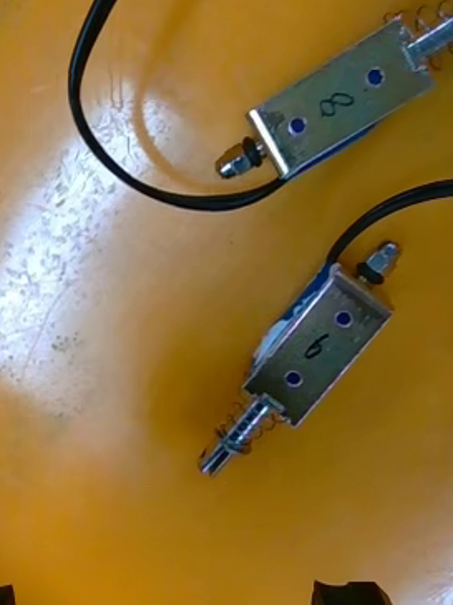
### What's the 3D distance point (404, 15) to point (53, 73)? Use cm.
6.9 cm

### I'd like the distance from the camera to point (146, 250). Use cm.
13.8 cm

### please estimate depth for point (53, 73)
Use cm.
13.0 cm

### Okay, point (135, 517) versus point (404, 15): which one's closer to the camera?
Point (404, 15)

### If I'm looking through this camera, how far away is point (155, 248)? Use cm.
13.8 cm

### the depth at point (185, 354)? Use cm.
14.4 cm

